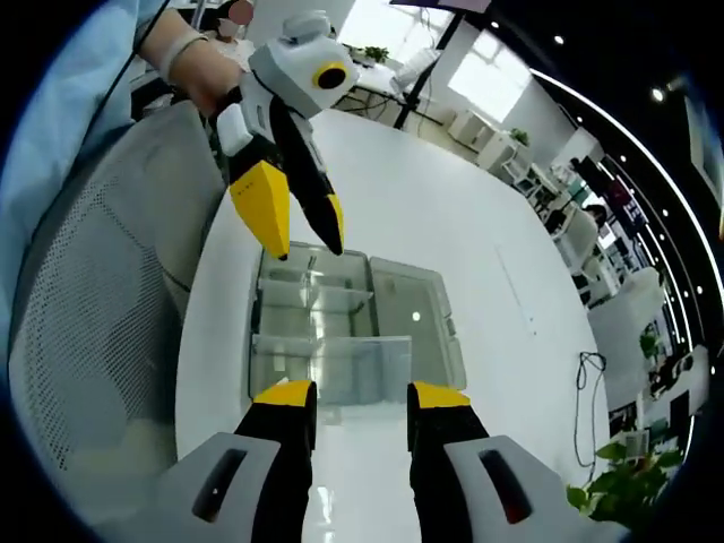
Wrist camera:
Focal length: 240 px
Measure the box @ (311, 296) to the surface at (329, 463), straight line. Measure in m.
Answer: 0.173 m
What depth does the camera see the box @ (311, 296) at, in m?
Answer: 0.244 m
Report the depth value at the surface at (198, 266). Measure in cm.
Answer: 23.0 cm
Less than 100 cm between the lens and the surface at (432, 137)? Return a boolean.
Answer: false
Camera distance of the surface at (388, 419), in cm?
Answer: 22.3 cm
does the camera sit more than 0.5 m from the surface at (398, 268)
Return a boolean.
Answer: false
